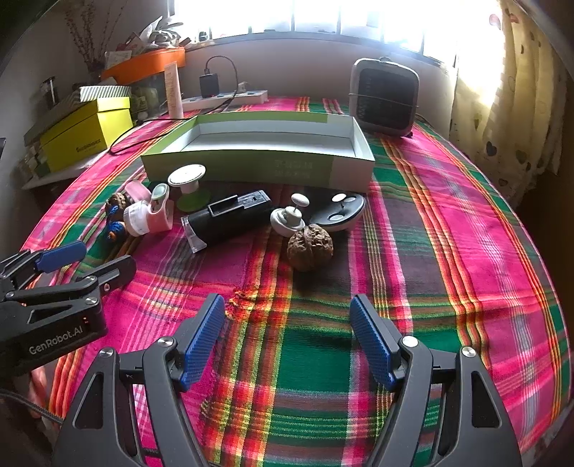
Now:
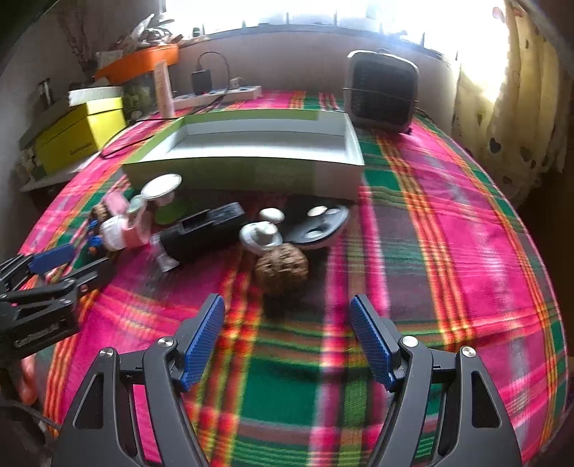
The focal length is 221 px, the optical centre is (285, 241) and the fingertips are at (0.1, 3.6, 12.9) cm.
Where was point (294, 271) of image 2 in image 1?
[324, 246]
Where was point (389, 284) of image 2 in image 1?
[402, 263]
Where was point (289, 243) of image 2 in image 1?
[315, 224]
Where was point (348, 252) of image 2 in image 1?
[364, 235]
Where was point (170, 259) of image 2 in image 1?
[198, 241]
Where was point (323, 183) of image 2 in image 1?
[337, 177]
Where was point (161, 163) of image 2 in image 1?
[183, 155]
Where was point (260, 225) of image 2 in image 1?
[287, 209]
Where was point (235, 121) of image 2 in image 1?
[247, 122]
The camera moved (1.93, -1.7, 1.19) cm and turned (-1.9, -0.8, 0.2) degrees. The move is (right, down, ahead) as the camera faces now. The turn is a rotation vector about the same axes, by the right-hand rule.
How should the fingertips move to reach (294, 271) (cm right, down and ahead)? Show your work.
Same point in image 1: (324, 246)
Lens distortion: small
Without the rotation = (324, 246) rotated by (1.9, 0.8, -0.2) degrees = (327, 239)
Shift in x = 327 - 294 = 33 px
Pixels from centre = 327 - 285 = 42 px
Depth = (focal length × move right - pixels from centre × move ahead) / shift = (221 × 1.93 - 42 × 1.19) / 33 = (426.53 - 49.98) / 33 = 376.55 / 33 = 11.4 cm
Right of the camera = (x - centre x) × depth / focal length = (294 - 285) × 11.4 / 221 = 0.5 cm
Down from the camera = (y - centre y) × depth / focal length = (271 - 241) × 11.4 / 221 = 1.5 cm
From the fingertips = (right, down, depth) - fingertips = (0.5, 1.5, 11.4) - (0.1, 3.6, 12.9) = (0.4, -2.1, -1.5) cm
Between the fingers? no
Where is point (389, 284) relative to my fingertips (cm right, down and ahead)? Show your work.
Same point in image 1: (402, 263)
Lens distortion: noticeable, but triangulation still works here
Without the rotation = (402, 263) rotated by (1.9, 0.8, -0.2) degrees = (406, 255)
Shift in y = 255 - 284 = -29 px
Pixels from centre = 255 - 241 = 14 px
Depth = (focal length × move down - pixels from centre × move ahead) / shift = (221 × (-1.7) - 14 × 1.19) / (-29) = (-375.7 - 16.66) / (-29) = -392.36 / (-29) = 13.5 cm
Right of the camera ≈ 6.9 cm
Down from the camera ≈ 2.9 cm
From the fingertips = (right, down, depth) - fingertips = (6.9, 2.9, 13.5) - (0.1, 3.6, 12.9) = (6.8, -0.7, 0.6) cm
Between the fingers? no
